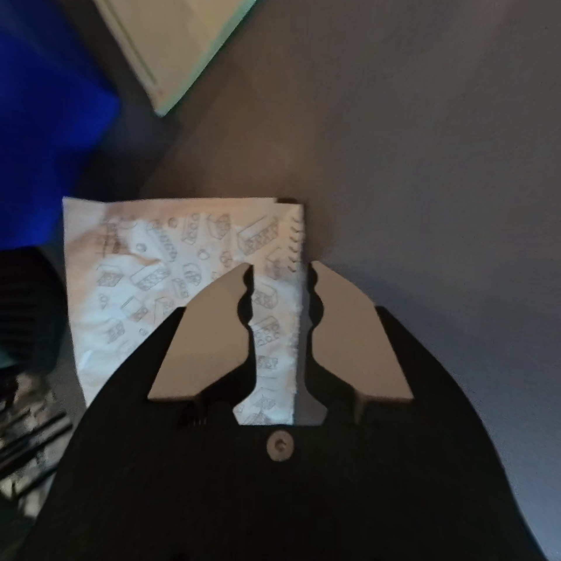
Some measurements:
### Estimate, in the real 3D scene, the distance from pixel <409, 386> to the grey table at <425, 152>. Use centimeters.
10.8

### Depth estimate for the grey table at <425, 152>, please. Use centimeters.
11.3

### Please tell me the depth of the white paper bag at <170, 273> as seen from the camera. Use centimeters.
17.7

### Which has more distance from the camera: pixel <157, 401> or pixel <10, 545>?
pixel <10, 545>

### Depth of pixel <134, 179> minus depth of pixel <130, 363>? Use centimeters.
11.5

### Looking at this photo, what's the depth of pixel <131, 302>? Use centimeters.
18.3

### Based on this photo, what's the distance between pixel <157, 401> and the white paper bag at <170, 273>? Use centimeters.
13.2

### Checking: how far is pixel <409, 386> from my camera right now? Use centimeters.
6.5

